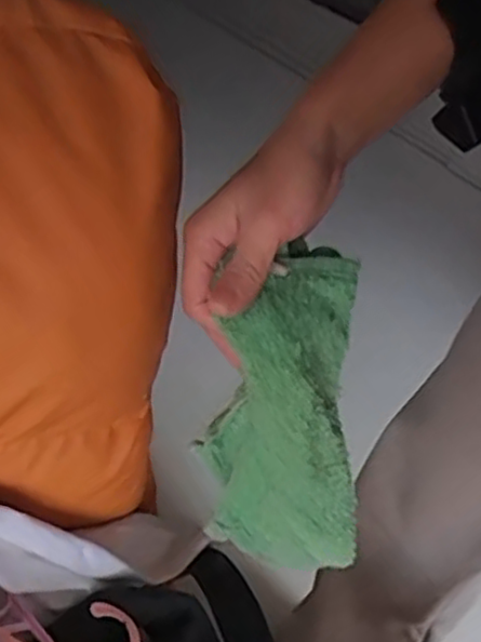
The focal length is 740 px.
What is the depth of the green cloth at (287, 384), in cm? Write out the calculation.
Edges: (295, 239), (291, 569)
Real span ≈ 19.0 cm
Span in the image = √((295 − 291)² + (569 − 239)²) = 330 px
Distance = focal length × real span / span in the image = 740 × 19.0 / 330 = 42.6 cm
